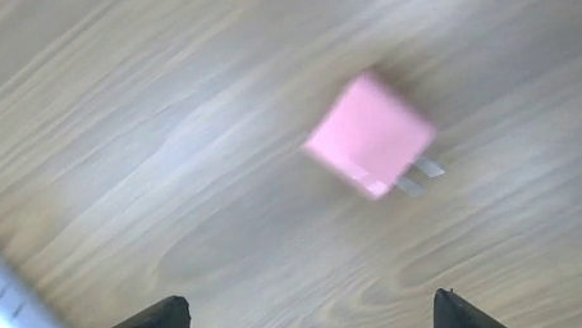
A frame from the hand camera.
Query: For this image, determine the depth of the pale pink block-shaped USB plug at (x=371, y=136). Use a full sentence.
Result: From the viewpoint of this photo, the pale pink block-shaped USB plug at (x=371, y=136) is 223mm away.
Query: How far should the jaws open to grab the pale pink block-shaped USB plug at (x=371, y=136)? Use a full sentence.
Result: Side to side, the width of the pale pink block-shaped USB plug at (x=371, y=136) is about 42mm.
